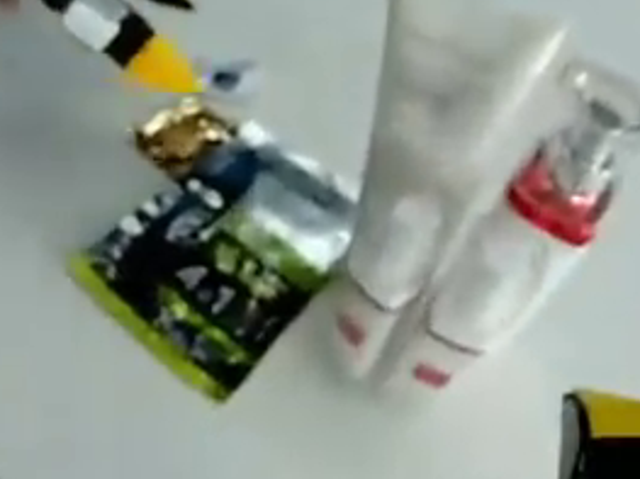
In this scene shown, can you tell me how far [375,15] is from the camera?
0.475 metres

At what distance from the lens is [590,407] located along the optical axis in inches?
3.84

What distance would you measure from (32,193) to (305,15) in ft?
0.994

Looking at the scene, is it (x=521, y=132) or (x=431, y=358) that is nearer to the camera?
(x=521, y=132)

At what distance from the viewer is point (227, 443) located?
8.93 inches

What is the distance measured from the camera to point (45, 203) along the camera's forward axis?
11.55 inches

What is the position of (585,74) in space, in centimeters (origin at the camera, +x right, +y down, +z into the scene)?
(8.8, -5.0, 14.8)

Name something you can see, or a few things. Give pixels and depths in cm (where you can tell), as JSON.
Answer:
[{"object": "red band", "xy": [536, 217]}, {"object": "big white squeeze tube", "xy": [427, 156], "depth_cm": 18.2}]

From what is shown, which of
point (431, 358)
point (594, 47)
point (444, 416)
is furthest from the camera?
point (594, 47)

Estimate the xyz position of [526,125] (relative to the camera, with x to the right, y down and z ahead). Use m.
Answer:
(0.072, -0.037, 0.165)

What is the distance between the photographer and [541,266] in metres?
0.170

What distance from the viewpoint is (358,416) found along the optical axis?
9.57 inches

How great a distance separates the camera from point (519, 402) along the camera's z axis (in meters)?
0.254

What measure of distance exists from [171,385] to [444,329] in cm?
13.6

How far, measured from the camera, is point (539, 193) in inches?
6.61

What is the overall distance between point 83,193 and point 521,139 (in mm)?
257

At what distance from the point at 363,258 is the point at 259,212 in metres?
0.132

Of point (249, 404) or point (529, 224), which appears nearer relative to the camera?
point (529, 224)
